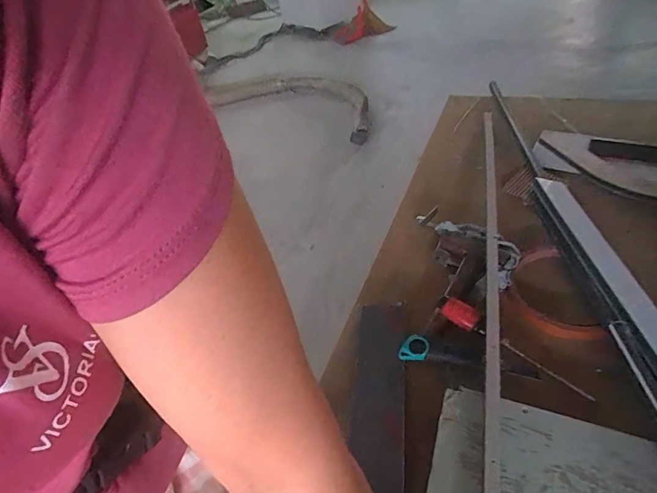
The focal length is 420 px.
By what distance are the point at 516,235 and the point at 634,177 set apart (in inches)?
16.84

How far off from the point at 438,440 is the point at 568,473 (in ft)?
0.478

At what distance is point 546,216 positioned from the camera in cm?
82.9

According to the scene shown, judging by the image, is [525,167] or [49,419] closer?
[49,419]

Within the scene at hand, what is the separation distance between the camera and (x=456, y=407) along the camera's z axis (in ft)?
1.773

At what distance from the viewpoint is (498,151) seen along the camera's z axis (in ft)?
3.797

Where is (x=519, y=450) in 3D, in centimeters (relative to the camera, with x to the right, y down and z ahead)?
(22.7, 24.3, 49.5)

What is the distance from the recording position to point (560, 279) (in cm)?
70.1

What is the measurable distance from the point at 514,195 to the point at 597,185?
175mm

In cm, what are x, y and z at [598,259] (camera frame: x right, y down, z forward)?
(43.9, 2.0, 67.6)

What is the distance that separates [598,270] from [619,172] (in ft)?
1.719

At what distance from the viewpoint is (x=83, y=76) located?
10.7cm

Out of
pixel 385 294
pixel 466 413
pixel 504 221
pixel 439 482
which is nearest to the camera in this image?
pixel 439 482

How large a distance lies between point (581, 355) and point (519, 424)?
184 mm

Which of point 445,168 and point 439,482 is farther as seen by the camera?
point 445,168

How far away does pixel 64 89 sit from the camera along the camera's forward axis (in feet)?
0.347

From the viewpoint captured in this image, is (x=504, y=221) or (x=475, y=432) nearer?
(x=475, y=432)

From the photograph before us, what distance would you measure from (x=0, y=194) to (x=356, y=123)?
8.928 ft

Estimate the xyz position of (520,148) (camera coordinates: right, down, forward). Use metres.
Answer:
(0.495, -0.253, 1.070)

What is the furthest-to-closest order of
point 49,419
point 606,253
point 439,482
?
point 606,253 → point 439,482 → point 49,419

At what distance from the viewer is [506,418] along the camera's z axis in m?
0.522

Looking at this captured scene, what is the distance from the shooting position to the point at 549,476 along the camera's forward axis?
0.473 m

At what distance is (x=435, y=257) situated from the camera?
0.818 meters
